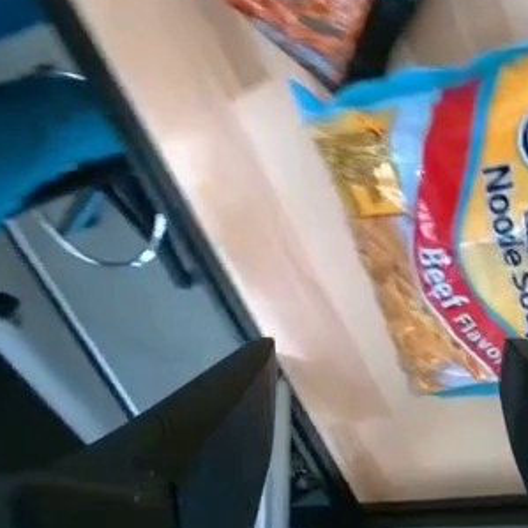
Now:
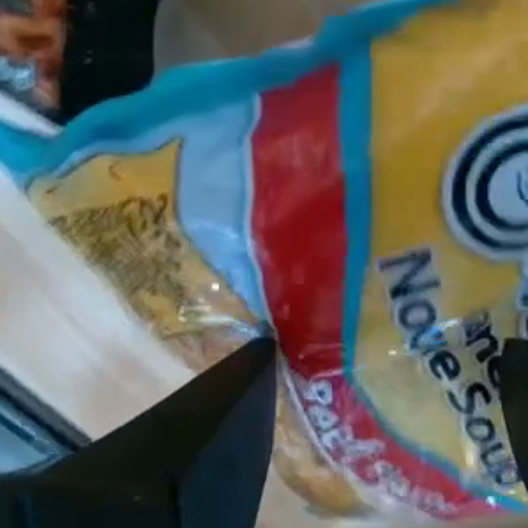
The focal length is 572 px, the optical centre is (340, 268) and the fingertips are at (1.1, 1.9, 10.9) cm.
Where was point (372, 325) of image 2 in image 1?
[473, 210]
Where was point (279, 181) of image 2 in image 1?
[440, 127]
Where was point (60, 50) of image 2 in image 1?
[350, 57]
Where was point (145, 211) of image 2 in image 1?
[372, 136]
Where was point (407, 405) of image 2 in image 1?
[486, 275]
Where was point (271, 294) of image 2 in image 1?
[421, 187]
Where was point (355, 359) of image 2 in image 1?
[461, 236]
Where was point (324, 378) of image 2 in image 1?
[440, 247]
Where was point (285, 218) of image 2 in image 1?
[443, 144]
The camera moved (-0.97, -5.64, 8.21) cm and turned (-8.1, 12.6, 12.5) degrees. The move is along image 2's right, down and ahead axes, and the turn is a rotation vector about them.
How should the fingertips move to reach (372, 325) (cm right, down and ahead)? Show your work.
In image 1: (473, 210)
Lens distortion: small
Without the rotation = (473, 210) rotated by (8.1, -12.6, -12.5) degrees = (323, 115)
Shift in y = 115 - 325 = -210 px
Pixels from centre = 115 - 268 = -153 px
Depth = (focal length × move down - pixels from centre × move ahead) / shift = (572 × (-5.64) - (-153) × 8.21) / (-210) = (-3226.08 - (-1256.13)) / (-210) = -1969.95 / (-210) = 9.4 cm
Right of the camera = (x - centre x) × depth / focal length = (372 - 340) × 9.4 / 572 = 0.5 cm
Down from the camera = (y - centre y) × depth / focal length = (325 - 268) × 9.4 / 572 = 0.9 cm
Offset = (right, down, depth) - fingertips = (0.5, 0.9, 9.4) - (1.1, 1.9, 10.9) = (-0.6, -1.0, -1.5) cm
Between the fingers? maybe
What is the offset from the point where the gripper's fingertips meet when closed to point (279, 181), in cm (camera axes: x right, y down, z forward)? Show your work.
In image 1: (440, 127)
Lens distortion: small
Without the rotation = (440, 127) rotated by (8.1, -12.6, -12.5) degrees = (273, 34)
Shift in y = 34 - 181 = -147 px
Pixels from centre = 34 - 268 = -234 px
Depth = (focal length × move down - pixels from centre × move ahead) / shift = (572 × (-5.64) - (-234) × 8.21) / (-147) = (-3226.08 - (-1921.14)) / (-147) = -1304.94 / (-147) = 8.9 cm
Right of the camera = (x - centre x) × depth / focal length = (279 - 340) × 8.9 / 572 = -0.9 cm
Down from the camera = (y - centre y) × depth / focal length = (181 - 268) × 8.9 / 572 = -1.4 cm
Offset = (right, down, depth) - fingertips = (-0.9, -1.4, 8.9) - (1.1, 1.9, 10.9) = (-2.0, -3.3, -2.0) cm
Between the fingers? no
